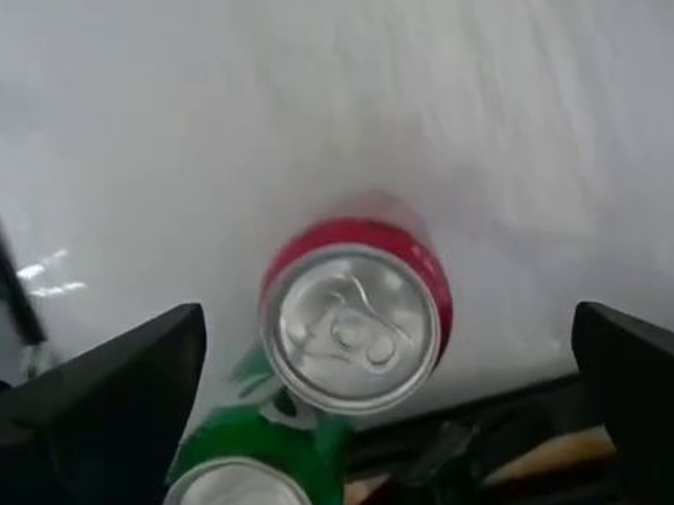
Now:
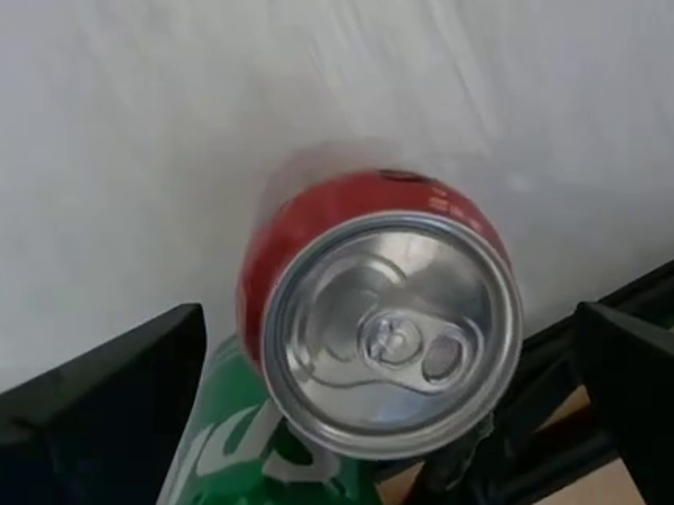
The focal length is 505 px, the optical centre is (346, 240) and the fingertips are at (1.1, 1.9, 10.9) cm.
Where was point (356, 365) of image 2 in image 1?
[323, 342]
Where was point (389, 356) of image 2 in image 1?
[344, 340]
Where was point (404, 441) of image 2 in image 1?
[350, 404]
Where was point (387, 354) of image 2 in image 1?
[343, 339]
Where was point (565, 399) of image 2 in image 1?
[540, 449]
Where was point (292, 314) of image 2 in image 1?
[290, 301]
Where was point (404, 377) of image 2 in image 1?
[355, 359]
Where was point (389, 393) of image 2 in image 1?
[345, 368]
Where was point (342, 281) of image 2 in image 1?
[324, 286]
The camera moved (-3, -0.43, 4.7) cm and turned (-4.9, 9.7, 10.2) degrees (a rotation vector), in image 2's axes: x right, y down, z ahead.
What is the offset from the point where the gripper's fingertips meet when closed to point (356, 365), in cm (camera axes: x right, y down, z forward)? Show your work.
Same point in image 1: (323, 342)
Lens distortion: small
Without the rotation = (323, 342) rotated by (4.9, -9.7, -10.2) degrees = (252, 309)
Disparity in x = 252 − 356 = -104 px
Pixels from centre = 252 − 346 = -94 px
Depth = (focal length × move right − pixels from centre × move ahead) / disparity = (505 × (-3) − (-94) × 4.7) / (-104) = (-1515 − (-441.8)) / (-104) = -1073.2 / (-104) = 10.3 cm
Right of the camera = (x − centre x) × depth / focal length = (356 − 346) × 10.3 / 505 = 0.2 cm
Down from the camera = (y − centre y) × depth / focal length = (365 − 240) × 10.3 / 505 = 2.5 cm
Offset = (right, down, depth) − fingertips = (0.2, 2.5, 10.3) − (1.1, 1.9, 10.9) = (-0.9, 0.6, -0.6) cm
Is that point where the fingertips would close? yes
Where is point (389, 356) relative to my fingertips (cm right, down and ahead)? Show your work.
Same point in image 1: (344, 340)
Lens distortion: small
Without the rotation = (344, 340) rotated by (4.9, -9.7, -10.2) degrees = (273, 303)
Disparity in x = 273 − 389 = -116 px
Pixels from centre = 273 − 346 = -73 px
Depth = (focal length × move right − pixels from centre × move ahead) / disparity = (505 × (-3) − (-73) × 4.7) / (-116) = (-1515 − (-343.1)) / (-116) = -1171.9 / (-116) = 10.1 cm
Right of the camera = (x − centre x) × depth / focal length = (389 − 346) × 10.1 / 505 = 0.9 cm
Down from the camera = (y − centre y) × depth / focal length = (356 − 240) × 10.1 / 505 = 2.3 cm
Offset = (right, down, depth) − fingertips = (0.9, 2.3, 10.1) − (1.1, 1.9, 10.9) = (-0.2, 0.4, -0.8) cm
Is that point where the fingertips would close? yes
